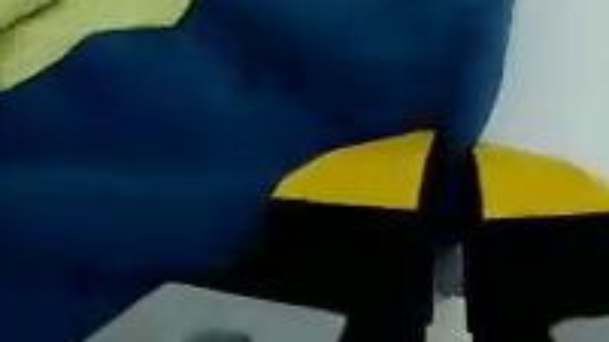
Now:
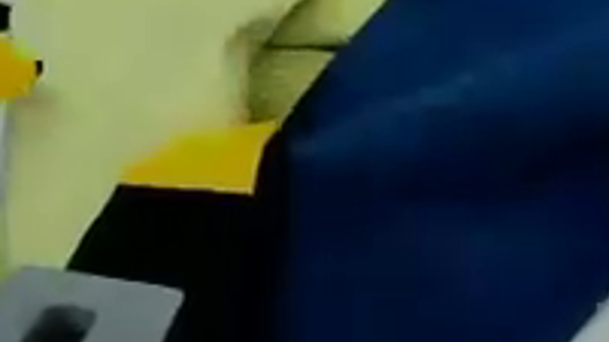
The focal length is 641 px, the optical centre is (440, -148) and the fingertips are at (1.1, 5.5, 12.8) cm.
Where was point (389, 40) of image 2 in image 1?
[27, 111]
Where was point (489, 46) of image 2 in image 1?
[100, 153]
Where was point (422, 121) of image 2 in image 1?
[22, 200]
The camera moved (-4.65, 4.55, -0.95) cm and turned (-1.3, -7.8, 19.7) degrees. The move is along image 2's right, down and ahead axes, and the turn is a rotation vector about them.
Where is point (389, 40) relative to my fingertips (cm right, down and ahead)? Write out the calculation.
Match in image 1: (27, 111)
Lens distortion: too large to triangulate
Depth by eye ≈ 14.6 cm
Right of the camera ≈ -1.2 cm
Down from the camera ≈ 4.5 cm
From the fingertips = (right, down, depth) - fingertips = (-1.2, 4.5, 14.6) - (1.1, 5.5, 12.8) = (-2.3, -1.0, 1.8) cm
Between the fingers? no
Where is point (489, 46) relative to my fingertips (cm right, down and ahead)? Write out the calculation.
Match in image 1: (100, 153)
Lens distortion: too large to triangulate
Depth by eye ≈ 13.5 cm
Right of the camera ≈ 1.1 cm
Down from the camera ≈ 4.3 cm
From the fingertips = (right, down, depth) - fingertips = (1.1, 4.3, 13.5) - (1.1, 5.5, 12.8) = (0.0, -1.2, 0.7) cm
Between the fingers? maybe
